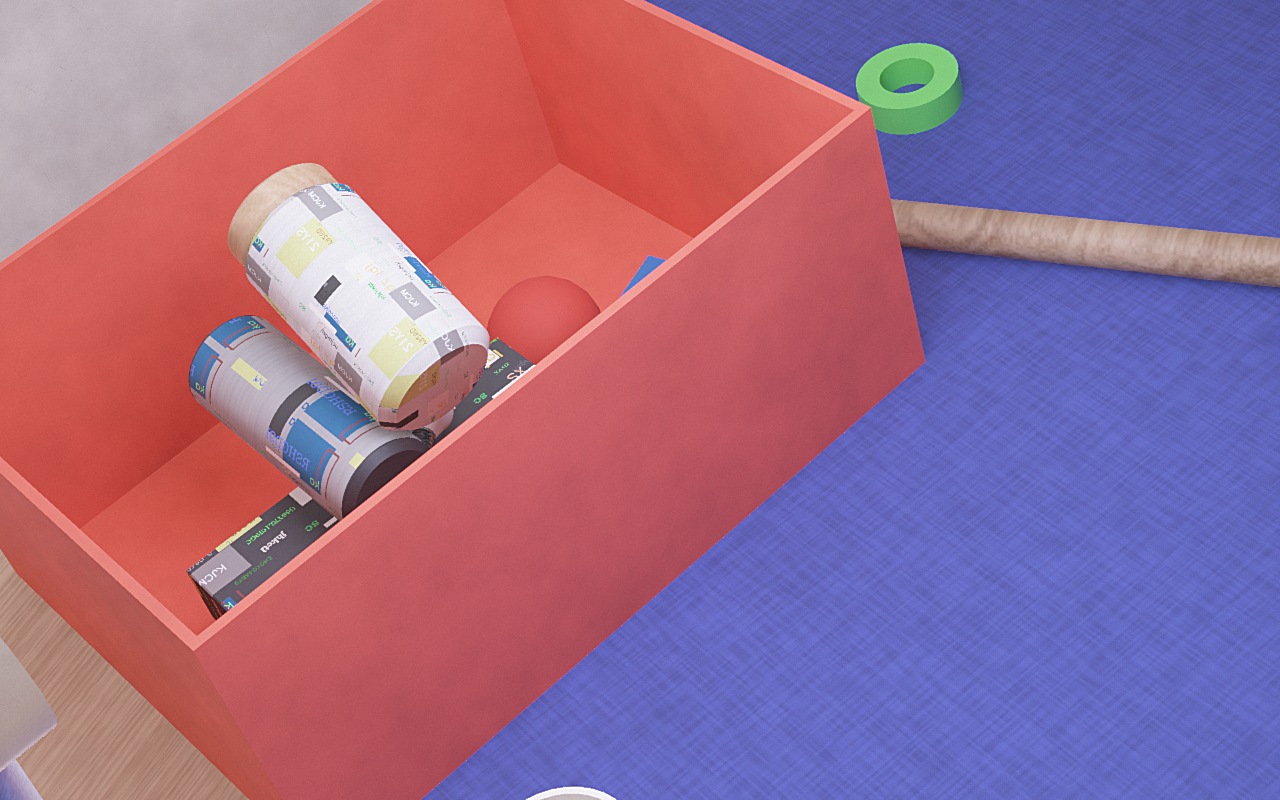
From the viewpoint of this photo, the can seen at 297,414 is 1090 millimetres away.
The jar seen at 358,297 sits 1050 millimetres from the camera.
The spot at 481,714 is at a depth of 1084 millimetres.
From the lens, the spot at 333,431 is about 1077 millimetres away.
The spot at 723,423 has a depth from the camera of 1111 millimetres.
